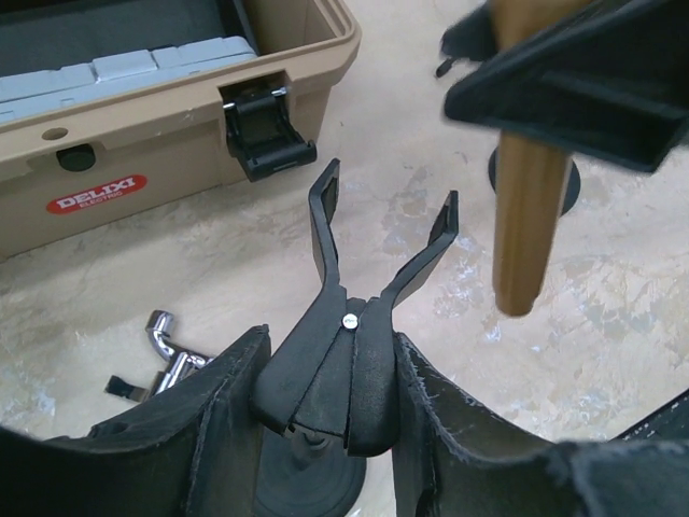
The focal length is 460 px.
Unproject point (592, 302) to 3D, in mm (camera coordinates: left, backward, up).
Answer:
(-269, -492, -47)

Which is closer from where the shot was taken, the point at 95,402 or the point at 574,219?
the point at 95,402

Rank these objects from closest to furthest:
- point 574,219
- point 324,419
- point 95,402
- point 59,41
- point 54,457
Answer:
1. point 54,457
2. point 324,419
3. point 95,402
4. point 59,41
5. point 574,219

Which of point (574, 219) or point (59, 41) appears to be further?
point (574, 219)

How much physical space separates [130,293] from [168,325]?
0.05 m

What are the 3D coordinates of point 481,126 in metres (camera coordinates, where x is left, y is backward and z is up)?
(-0.053, -0.175, 0.050)

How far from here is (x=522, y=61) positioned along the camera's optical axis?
0.509 ft

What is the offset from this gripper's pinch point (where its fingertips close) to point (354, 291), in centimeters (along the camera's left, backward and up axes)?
(-1.5, -30.9, -0.7)

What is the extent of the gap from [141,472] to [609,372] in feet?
1.70

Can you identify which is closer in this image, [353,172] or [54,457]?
[54,457]

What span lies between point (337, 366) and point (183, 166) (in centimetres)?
32.3

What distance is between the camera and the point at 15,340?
1.304 feet

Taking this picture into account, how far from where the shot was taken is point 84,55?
436mm

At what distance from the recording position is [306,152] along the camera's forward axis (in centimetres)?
32.7

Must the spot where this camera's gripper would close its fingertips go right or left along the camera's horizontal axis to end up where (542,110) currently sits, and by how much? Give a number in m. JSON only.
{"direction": "right", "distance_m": 0.075}

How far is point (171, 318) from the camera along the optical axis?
0.41m

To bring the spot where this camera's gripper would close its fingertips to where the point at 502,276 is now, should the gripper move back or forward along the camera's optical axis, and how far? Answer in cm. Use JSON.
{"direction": "forward", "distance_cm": 12.2}

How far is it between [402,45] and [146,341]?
1.501ft

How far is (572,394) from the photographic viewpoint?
45.1 cm

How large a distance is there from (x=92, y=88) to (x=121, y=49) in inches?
6.25

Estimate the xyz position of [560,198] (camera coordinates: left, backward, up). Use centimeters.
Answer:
(-10.7, -22.6, 3.0)

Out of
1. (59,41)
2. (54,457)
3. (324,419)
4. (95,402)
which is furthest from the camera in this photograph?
(59,41)

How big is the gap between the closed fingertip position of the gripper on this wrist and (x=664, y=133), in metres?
0.13

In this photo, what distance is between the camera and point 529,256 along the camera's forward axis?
251 mm

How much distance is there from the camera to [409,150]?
0.53 m

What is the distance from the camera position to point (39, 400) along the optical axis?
0.38 meters

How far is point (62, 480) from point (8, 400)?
432mm
